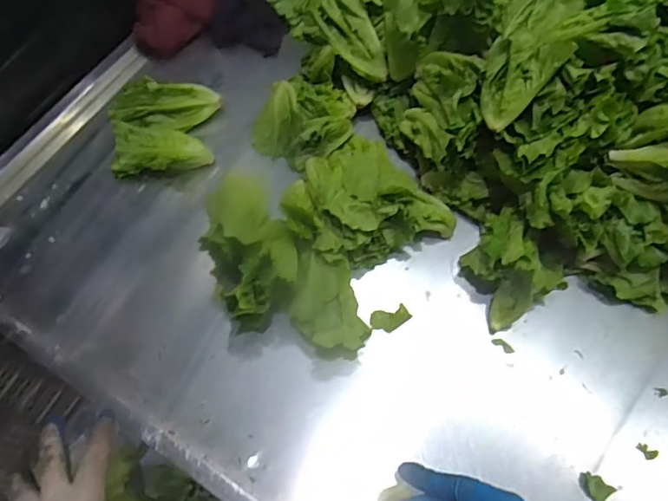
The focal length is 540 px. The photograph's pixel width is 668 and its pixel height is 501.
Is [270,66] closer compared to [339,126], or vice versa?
[339,126]

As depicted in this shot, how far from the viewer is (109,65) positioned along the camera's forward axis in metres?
0.749

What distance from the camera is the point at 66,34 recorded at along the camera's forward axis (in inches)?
28.25

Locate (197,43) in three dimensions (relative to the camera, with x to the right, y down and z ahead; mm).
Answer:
(-196, -297, 776)

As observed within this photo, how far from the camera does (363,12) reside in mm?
663

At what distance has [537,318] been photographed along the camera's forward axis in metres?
0.592

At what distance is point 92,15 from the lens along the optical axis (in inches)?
29.36

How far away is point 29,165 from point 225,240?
1.102ft

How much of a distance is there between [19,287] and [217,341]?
0.805 feet

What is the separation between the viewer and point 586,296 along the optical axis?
1.989 feet

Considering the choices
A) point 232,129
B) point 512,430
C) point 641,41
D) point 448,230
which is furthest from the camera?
point 232,129

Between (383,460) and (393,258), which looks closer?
(383,460)

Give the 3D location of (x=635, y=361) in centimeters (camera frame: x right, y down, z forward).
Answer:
(31.4, 11.6, 56.4)

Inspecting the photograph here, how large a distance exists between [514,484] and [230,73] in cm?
62.0

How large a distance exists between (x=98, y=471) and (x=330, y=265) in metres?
0.278

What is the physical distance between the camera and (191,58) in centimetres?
77.4

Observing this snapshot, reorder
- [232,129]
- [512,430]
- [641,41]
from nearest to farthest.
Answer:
[641,41]
[512,430]
[232,129]

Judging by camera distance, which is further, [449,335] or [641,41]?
[449,335]

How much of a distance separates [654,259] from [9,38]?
765mm

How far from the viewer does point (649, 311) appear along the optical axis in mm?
582

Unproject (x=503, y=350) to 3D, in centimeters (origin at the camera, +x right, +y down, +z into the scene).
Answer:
(18.2, 10.8, 58.1)

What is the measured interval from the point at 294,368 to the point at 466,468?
7.91 inches

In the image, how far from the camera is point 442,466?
53.7 centimetres
